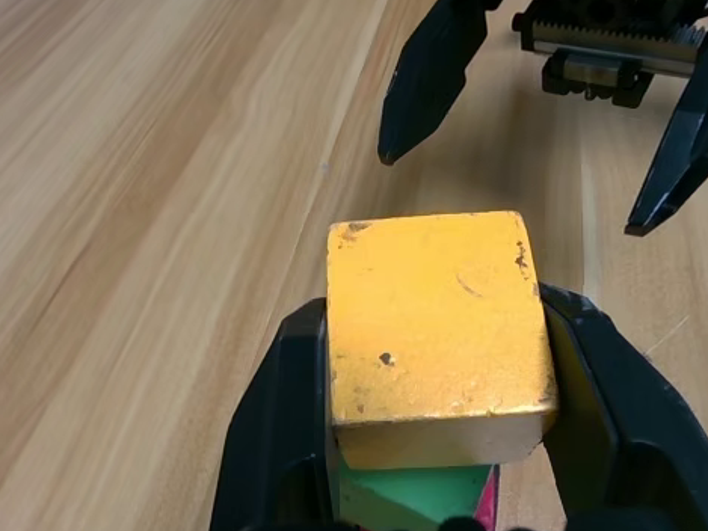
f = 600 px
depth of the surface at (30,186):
32.4 cm.
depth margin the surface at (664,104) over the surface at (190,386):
10.5 cm.
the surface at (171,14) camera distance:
42.0 cm.
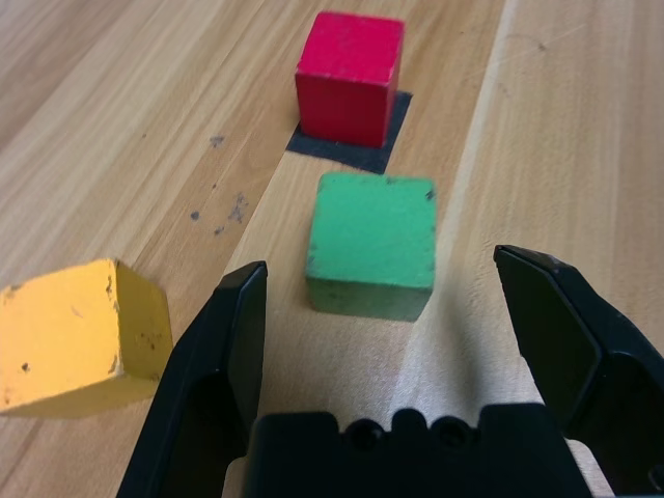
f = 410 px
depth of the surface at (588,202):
18.0 cm.
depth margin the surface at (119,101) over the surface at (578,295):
12.8 cm.
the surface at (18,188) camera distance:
19.4 cm.
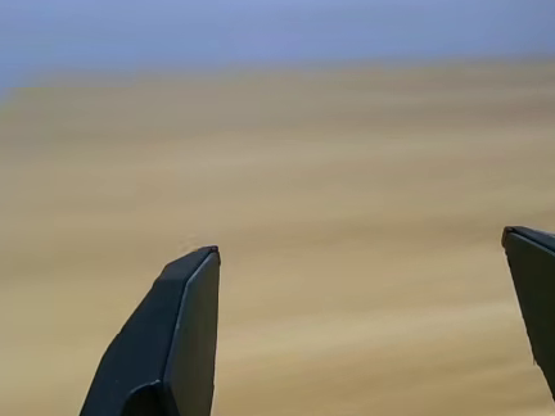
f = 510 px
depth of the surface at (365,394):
24.2 cm.
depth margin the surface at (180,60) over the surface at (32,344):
39.5 cm.
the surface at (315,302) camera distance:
30.4 cm.
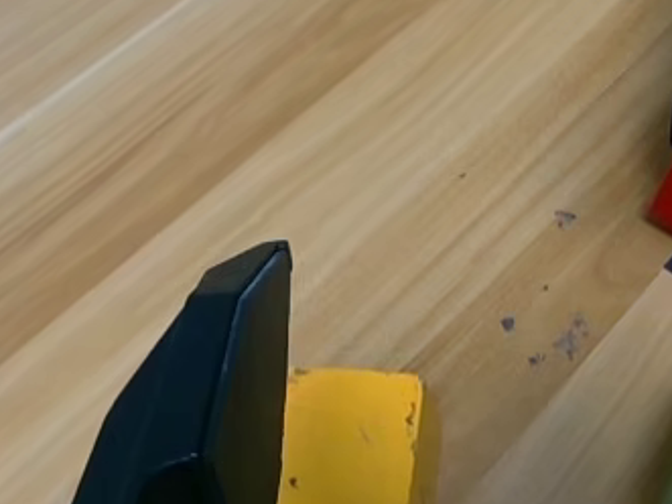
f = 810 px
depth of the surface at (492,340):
24.0 cm.
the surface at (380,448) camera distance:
19.0 cm.
